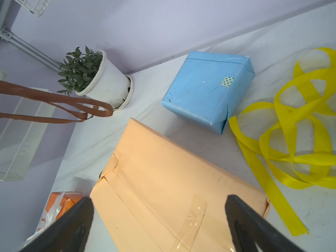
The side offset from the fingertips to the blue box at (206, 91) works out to 92 mm right.
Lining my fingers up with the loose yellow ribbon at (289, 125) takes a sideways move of 209 mm right.
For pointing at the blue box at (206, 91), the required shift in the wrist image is up.
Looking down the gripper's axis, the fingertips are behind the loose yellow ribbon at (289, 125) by 138 mm.
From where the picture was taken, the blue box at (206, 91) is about 269 mm away.
